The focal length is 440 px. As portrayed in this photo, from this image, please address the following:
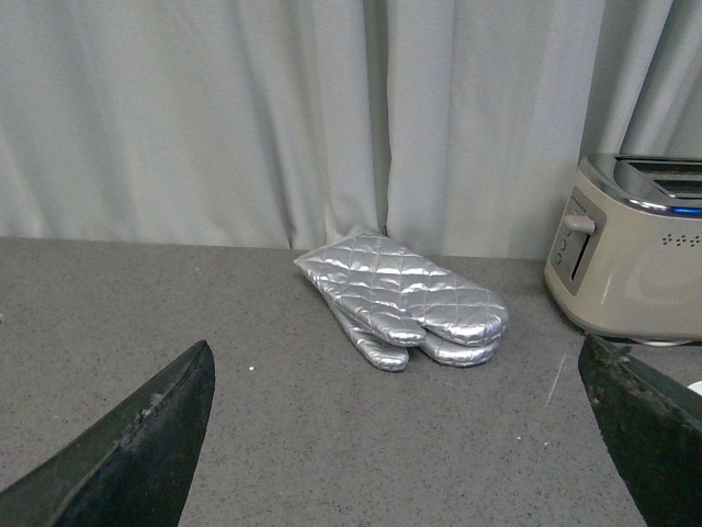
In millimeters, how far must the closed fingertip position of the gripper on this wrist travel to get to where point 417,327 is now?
390

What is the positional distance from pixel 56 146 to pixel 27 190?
0.331ft

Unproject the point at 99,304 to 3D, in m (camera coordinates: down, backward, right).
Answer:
(0.046, -0.578, -0.334)

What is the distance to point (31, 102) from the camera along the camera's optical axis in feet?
1.973

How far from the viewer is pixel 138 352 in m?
0.504

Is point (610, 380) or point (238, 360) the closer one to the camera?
point (610, 380)

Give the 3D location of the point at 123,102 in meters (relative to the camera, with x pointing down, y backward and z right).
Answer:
(-0.231, -0.598, -0.313)

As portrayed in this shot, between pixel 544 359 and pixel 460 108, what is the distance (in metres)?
0.340

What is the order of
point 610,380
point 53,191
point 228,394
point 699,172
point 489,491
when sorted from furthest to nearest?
point 53,191 → point 699,172 → point 228,394 → point 489,491 → point 610,380

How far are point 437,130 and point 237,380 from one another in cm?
40.6

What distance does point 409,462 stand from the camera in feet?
1.295

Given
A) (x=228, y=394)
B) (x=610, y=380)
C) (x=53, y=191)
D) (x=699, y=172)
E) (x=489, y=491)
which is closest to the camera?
(x=610, y=380)

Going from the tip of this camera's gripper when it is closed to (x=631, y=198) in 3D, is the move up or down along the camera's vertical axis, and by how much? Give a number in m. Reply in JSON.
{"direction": "up", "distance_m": 0.094}

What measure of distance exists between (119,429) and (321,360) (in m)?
0.442

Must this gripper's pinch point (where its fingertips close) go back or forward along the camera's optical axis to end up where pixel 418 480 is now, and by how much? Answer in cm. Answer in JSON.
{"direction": "forward", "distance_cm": 27.8}

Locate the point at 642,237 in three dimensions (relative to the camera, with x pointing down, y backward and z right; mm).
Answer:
(-34, -459, 308)

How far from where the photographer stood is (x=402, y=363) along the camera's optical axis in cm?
48.4

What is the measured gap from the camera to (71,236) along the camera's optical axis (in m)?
0.724

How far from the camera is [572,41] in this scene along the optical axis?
0.524 metres

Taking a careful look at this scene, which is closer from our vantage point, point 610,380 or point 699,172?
point 610,380

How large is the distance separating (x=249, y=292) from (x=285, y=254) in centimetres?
11.7

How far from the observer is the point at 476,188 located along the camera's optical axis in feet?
2.121

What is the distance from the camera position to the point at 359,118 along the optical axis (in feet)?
1.926

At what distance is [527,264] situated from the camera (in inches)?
27.70

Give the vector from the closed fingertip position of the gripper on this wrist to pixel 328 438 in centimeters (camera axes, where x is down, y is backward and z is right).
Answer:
(14.1, -31.2, -3.1)

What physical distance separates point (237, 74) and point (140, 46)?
12.6 centimetres

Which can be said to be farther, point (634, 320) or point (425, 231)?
point (425, 231)
